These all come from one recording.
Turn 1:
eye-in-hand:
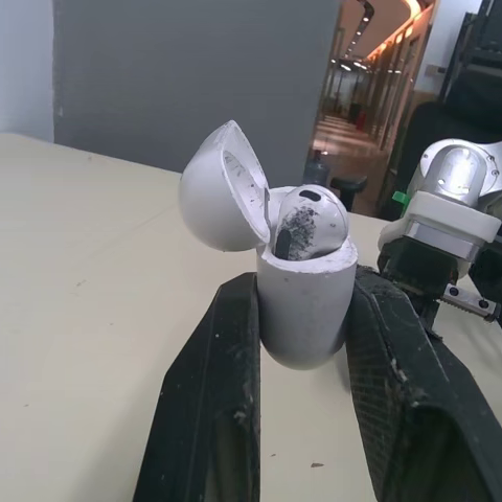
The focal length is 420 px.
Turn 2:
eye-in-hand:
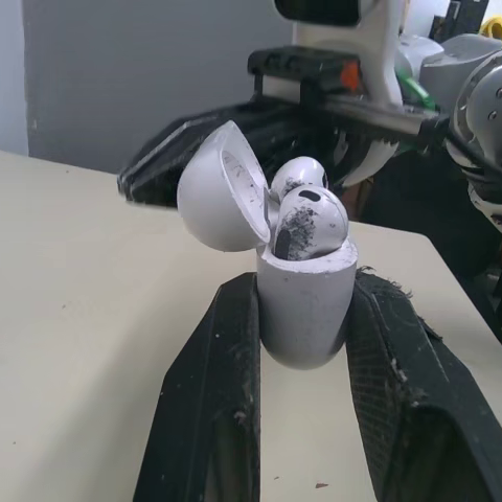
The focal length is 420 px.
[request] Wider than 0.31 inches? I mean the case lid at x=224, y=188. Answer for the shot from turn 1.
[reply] Yes
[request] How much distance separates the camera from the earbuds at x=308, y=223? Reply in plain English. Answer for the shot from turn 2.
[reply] The earbuds at x=308, y=223 sits about 3.1 inches away.
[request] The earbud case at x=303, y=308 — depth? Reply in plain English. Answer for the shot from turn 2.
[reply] Depth: 3.1 inches.
